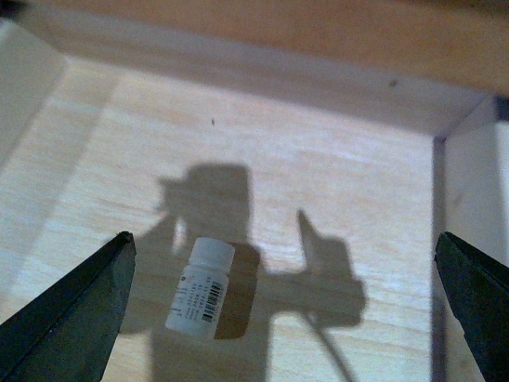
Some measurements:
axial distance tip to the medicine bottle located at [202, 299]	6.8 cm
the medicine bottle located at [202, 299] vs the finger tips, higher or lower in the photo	lower
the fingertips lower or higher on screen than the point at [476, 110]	lower
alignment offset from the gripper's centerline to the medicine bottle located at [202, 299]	3.7 cm left / 10.4 cm down
